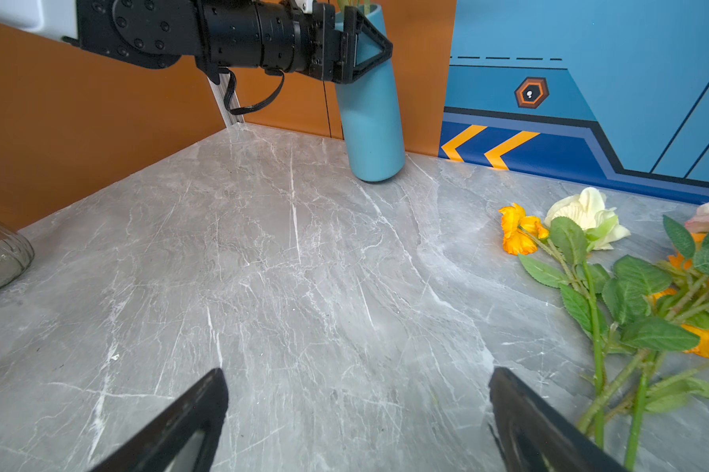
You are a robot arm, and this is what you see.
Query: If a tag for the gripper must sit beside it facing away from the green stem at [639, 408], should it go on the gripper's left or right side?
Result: left
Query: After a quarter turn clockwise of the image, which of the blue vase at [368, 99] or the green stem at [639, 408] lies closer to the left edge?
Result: the green stem
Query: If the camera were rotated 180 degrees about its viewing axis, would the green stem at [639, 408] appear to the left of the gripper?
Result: yes
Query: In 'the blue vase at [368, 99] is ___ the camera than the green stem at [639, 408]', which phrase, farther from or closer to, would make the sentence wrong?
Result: closer to
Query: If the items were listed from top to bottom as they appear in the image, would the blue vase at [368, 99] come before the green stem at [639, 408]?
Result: yes
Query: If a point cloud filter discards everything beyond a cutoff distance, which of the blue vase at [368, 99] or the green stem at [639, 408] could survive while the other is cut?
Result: the green stem
